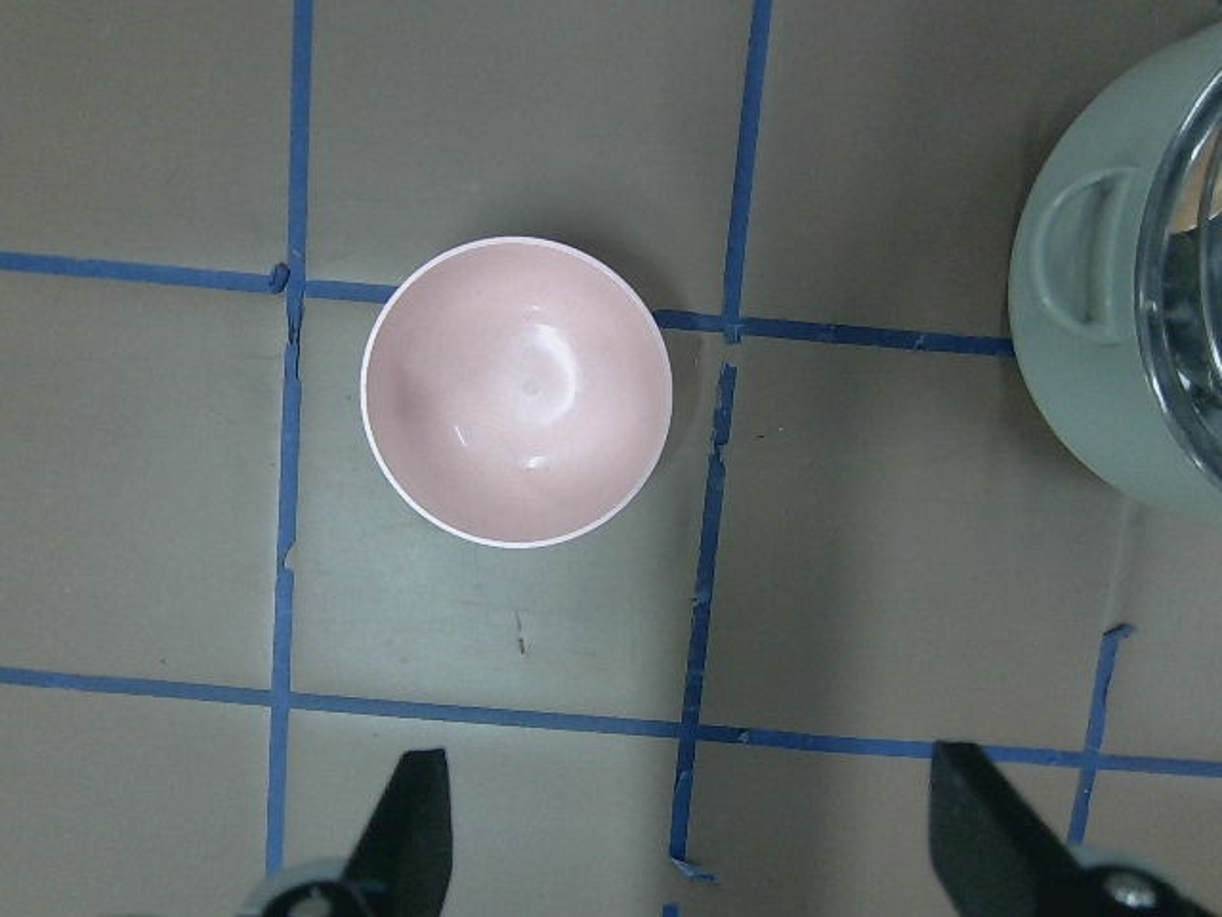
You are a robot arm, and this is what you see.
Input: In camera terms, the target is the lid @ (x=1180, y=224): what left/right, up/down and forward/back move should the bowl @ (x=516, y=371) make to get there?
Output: 30.0 cm to the right, 5.4 cm up, 10.0 cm back
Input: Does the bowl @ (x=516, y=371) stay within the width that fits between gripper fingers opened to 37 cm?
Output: Yes
